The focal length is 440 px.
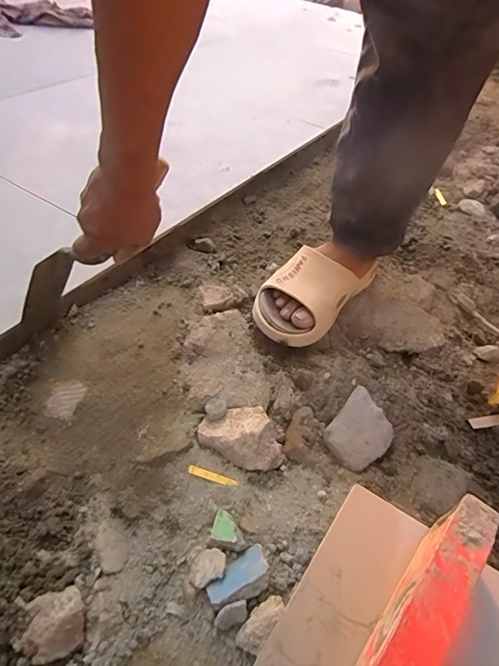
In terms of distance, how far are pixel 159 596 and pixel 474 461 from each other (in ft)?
1.238

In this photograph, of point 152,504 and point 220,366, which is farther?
point 220,366

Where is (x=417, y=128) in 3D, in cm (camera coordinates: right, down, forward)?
(18.5, -22.5, 48.2)

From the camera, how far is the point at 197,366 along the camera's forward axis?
22.19 inches

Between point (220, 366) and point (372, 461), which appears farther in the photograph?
point (220, 366)

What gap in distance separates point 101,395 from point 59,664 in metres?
0.252

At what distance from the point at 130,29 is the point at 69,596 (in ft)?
1.478

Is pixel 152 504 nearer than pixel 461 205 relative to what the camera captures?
Yes

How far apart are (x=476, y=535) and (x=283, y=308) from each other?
1.279 feet

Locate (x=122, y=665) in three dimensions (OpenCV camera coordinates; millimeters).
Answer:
(-104, 272, 356)

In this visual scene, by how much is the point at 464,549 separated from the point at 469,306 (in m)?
0.524

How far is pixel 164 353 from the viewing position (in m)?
0.568

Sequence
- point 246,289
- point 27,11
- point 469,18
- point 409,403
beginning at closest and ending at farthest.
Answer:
point 469,18 → point 409,403 → point 246,289 → point 27,11

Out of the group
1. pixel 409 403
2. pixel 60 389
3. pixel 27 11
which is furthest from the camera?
pixel 27 11

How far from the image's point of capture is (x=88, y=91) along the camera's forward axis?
42.68 inches

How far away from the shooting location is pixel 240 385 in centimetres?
54.9

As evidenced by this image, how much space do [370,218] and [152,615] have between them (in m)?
0.496

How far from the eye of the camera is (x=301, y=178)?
0.902 m

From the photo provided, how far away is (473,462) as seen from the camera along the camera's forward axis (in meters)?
0.509

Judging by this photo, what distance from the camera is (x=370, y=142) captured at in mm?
508

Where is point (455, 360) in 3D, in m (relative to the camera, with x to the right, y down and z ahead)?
(0.294, 0.040, 0.617)

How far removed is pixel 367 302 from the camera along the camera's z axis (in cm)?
65.7

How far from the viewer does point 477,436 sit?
535 mm
